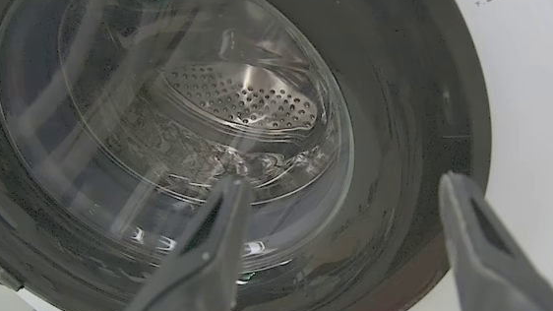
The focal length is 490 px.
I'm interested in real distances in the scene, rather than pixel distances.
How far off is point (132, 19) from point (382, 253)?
287mm

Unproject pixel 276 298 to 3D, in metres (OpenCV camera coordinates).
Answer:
(0.000, 0.142, 0.484)

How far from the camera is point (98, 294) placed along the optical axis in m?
0.520

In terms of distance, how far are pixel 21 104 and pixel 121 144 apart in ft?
0.306

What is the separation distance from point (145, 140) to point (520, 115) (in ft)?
1.143

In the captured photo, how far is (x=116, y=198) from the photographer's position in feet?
1.701

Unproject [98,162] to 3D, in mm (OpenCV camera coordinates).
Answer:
(-176, 7, 509)

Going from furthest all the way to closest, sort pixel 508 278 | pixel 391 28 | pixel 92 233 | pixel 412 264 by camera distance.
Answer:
pixel 92 233 → pixel 412 264 → pixel 391 28 → pixel 508 278

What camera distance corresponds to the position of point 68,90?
0.464 meters

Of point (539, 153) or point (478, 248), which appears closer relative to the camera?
point (478, 248)

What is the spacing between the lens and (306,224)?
0.465 m

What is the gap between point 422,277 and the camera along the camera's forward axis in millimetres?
410

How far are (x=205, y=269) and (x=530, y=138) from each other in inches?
13.49

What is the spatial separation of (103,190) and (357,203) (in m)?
0.262

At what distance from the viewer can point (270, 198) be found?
0.500m

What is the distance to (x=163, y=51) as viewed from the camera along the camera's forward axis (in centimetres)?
43.7

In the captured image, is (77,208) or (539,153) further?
(77,208)

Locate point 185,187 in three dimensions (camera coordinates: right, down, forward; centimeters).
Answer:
(-9.4, 3.3, 52.4)

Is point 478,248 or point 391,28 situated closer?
point 478,248

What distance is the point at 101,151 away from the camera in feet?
1.665

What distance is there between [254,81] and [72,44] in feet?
0.504

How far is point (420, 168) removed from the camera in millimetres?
359

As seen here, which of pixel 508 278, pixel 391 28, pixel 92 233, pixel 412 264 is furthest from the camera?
pixel 92 233
